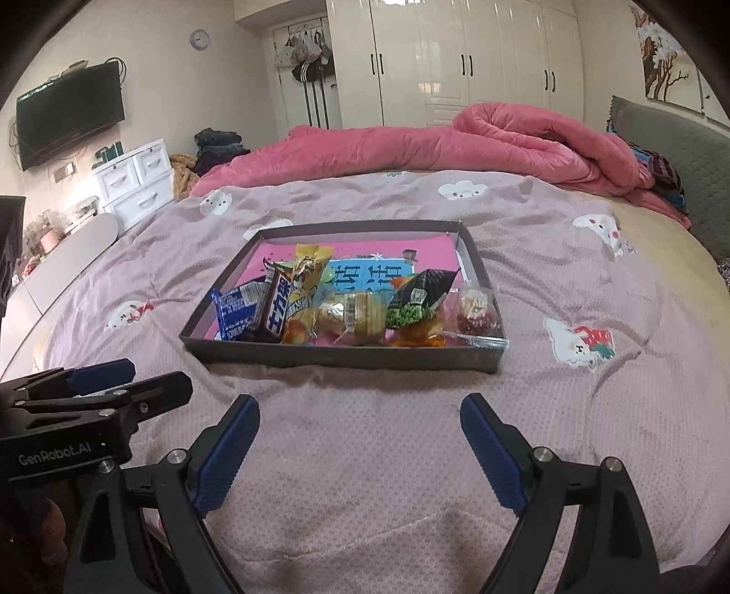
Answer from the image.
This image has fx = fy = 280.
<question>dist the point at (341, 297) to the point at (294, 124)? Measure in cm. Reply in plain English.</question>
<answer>Straight-line distance, the point at (341, 297) to the point at (294, 124): 353 cm.</answer>
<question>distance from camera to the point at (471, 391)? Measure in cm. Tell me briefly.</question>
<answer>The scene depth at the point at (471, 391) is 20 cm.</answer>
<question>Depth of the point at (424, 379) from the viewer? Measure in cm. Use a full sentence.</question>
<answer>Along the camera's viewing axis, the point at (424, 379) is 22 cm out.</answer>
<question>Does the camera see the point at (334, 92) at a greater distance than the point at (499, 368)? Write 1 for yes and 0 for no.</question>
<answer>1</answer>
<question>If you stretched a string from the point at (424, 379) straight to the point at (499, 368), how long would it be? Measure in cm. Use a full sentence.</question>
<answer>From the point at (424, 379) to the point at (499, 368) it is 6 cm.</answer>
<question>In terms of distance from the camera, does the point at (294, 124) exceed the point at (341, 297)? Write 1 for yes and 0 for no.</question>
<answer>1</answer>
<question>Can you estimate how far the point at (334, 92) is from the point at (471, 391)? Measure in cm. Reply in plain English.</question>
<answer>Straight-line distance, the point at (471, 391) to the point at (334, 92): 344 cm.</answer>
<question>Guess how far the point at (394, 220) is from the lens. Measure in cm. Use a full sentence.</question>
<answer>In this image, the depth of the point at (394, 220) is roughly 37 cm.</answer>
